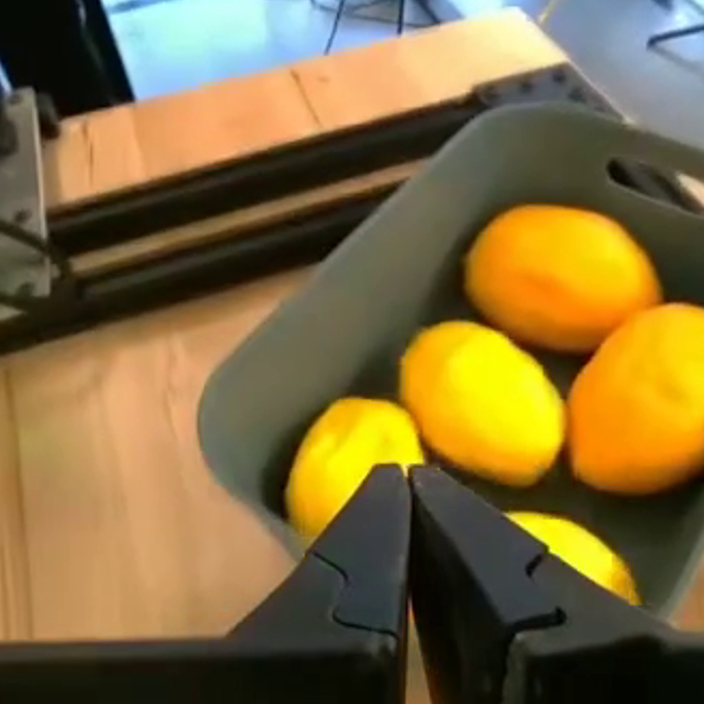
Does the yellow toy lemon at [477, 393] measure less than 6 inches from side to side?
yep

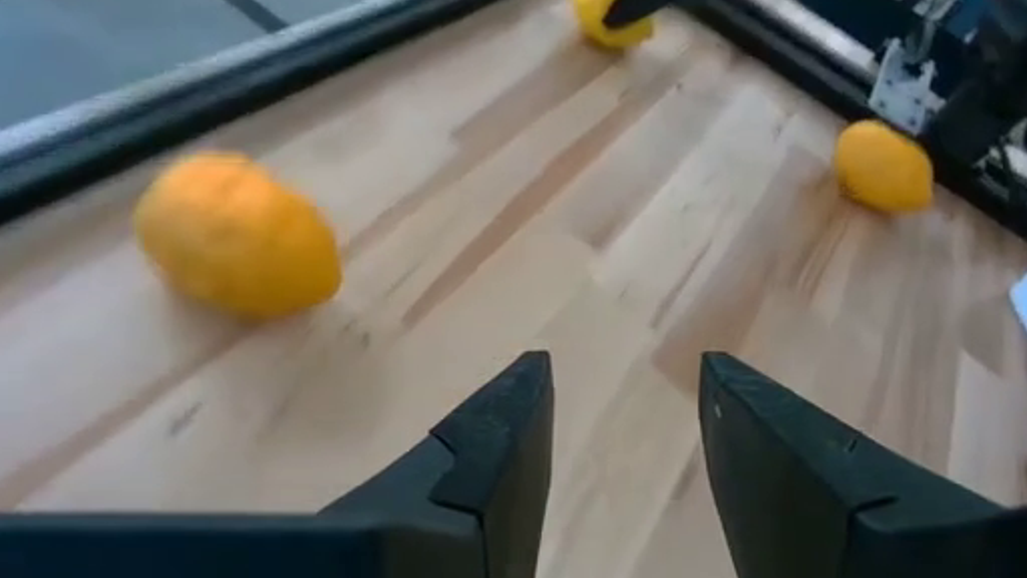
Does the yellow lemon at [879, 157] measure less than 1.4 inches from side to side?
nope

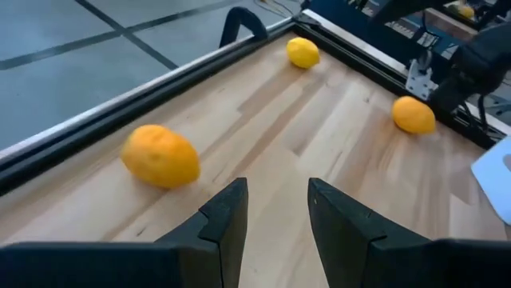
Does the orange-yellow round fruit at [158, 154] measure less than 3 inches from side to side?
yep

